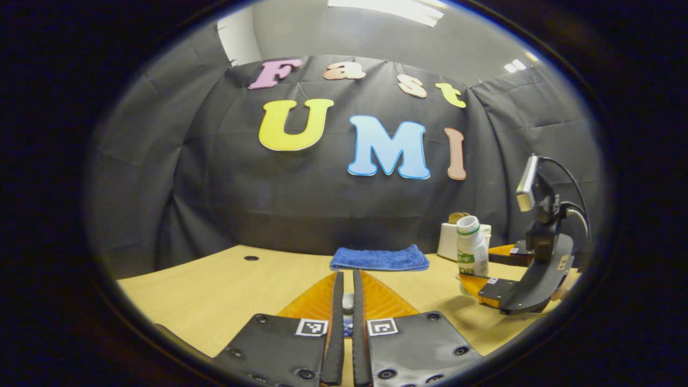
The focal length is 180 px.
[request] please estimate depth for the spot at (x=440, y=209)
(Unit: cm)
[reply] 70.4cm.
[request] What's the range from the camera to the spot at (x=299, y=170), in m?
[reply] 0.705m.
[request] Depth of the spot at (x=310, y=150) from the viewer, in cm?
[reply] 71.4cm.
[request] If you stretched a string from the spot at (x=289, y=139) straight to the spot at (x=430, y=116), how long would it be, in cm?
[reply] 74.1cm.
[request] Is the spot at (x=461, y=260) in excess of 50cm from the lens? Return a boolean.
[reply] False
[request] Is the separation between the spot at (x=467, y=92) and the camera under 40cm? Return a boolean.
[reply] False
